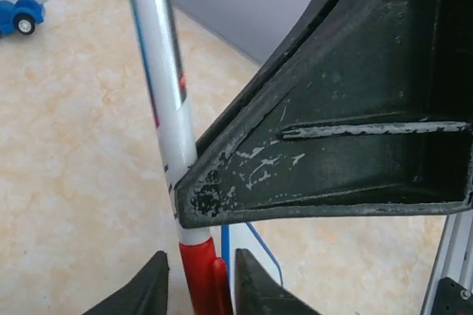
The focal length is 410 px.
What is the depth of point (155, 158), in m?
0.546
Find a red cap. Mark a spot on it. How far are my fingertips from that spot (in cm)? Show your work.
Where the fingertips would meet: at (201, 259), depth ≈ 14.9 cm
Red cap: at (204, 267), depth ≈ 12.2 cm
Ahead = object depth − fingertip depth = 12.2 − 14.9 = -2.7 cm
Right of the fingertips ≈ 0.1 cm
Down from the fingertips ≈ -0.1 cm
Total distance = √(ahead² + right² + down²) = √((-2.7)² + 0.1² + (-0.1)²) = 2.7 cm
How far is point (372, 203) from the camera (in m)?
0.116
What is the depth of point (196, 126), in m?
0.593
